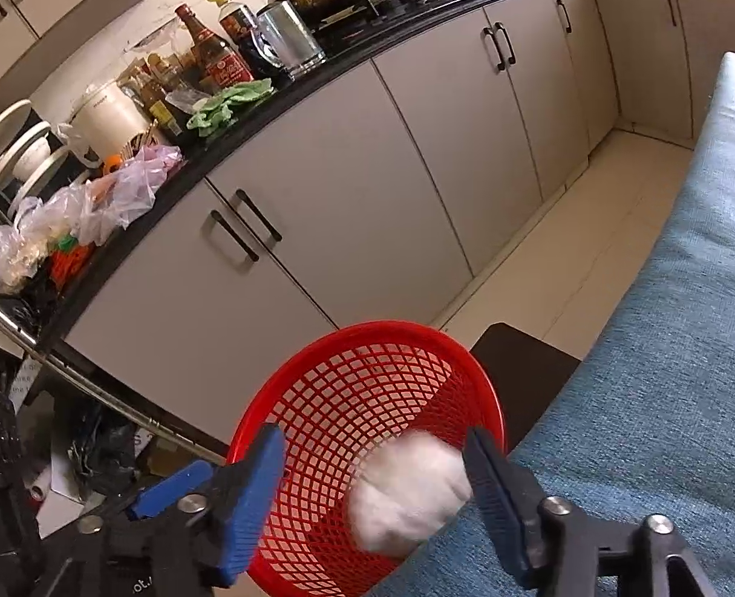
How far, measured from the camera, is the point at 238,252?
64.1 cm

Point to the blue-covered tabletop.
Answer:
(712, 370)

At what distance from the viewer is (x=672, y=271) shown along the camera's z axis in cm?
11.9

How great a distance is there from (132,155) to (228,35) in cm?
39.0

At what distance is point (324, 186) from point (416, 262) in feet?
1.053

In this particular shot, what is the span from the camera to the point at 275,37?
0.572 m

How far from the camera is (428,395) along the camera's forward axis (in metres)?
0.292

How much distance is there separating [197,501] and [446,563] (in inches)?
3.16

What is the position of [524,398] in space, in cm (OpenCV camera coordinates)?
(16.9, 10.5, 36.3)

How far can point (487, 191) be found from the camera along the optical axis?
0.943 meters

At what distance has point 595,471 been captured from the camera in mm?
93

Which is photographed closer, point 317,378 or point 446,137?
point 317,378

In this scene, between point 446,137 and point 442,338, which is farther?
point 446,137

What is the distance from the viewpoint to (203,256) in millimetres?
605

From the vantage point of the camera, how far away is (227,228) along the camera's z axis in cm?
60.0

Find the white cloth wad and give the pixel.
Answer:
[410, 497]

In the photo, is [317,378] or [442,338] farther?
[317,378]

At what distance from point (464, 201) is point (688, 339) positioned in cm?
86.2

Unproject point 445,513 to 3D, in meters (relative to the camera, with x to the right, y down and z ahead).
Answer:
(0.061, 0.165, 0.247)
